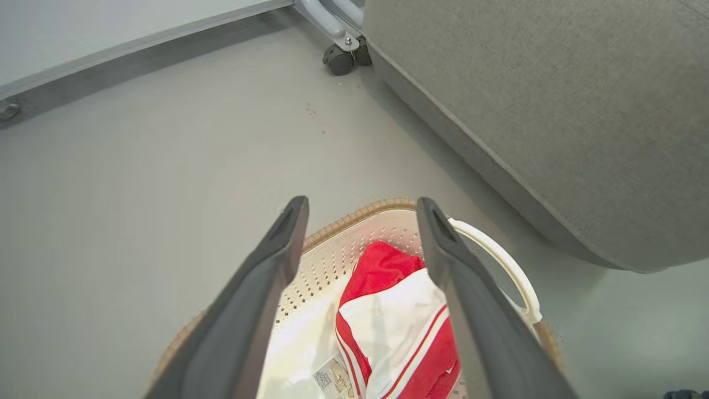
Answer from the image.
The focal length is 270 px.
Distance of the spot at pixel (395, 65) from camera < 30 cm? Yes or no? No.
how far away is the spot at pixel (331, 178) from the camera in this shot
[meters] Depth: 0.462 m.
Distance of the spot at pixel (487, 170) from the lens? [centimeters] Estimated at 40.5 cm.
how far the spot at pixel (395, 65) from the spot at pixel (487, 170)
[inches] My estimate is 8.7 in.
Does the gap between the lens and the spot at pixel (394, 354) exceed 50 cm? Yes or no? No.
